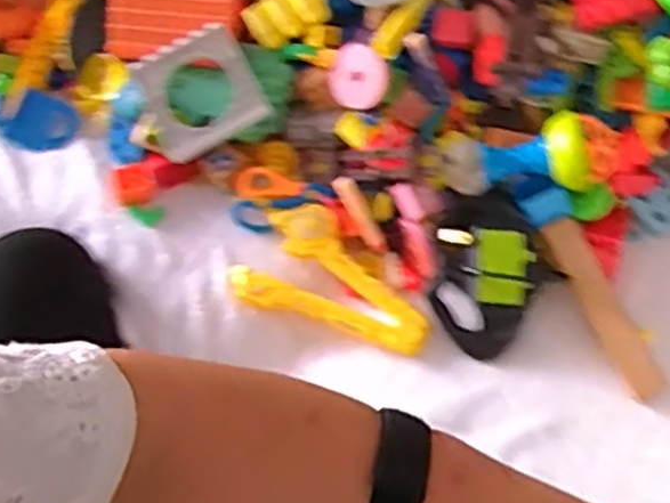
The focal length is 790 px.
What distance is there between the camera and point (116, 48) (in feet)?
2.476

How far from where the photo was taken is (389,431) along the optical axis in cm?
34.9

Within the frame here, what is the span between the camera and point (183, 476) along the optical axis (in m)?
0.313

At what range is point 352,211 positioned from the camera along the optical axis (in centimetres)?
69.5

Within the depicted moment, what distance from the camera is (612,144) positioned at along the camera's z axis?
0.614 meters

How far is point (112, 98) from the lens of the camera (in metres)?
0.755

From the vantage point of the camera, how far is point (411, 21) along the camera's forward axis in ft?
2.133

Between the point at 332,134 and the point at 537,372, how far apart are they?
263 millimetres

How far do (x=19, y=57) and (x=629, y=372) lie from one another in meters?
0.643

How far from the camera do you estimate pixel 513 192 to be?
656 mm

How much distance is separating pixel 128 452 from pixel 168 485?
0.020 metres

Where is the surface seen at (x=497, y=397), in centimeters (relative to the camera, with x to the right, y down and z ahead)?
(12.8, 11.1, 63.1)

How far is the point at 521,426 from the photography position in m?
0.619

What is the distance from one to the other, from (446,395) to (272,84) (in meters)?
0.314

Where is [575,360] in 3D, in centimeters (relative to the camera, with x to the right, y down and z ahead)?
(19.2, 8.5, 63.1)

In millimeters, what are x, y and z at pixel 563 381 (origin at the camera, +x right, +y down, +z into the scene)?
(180, 100, 627)

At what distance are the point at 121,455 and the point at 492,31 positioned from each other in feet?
1.626
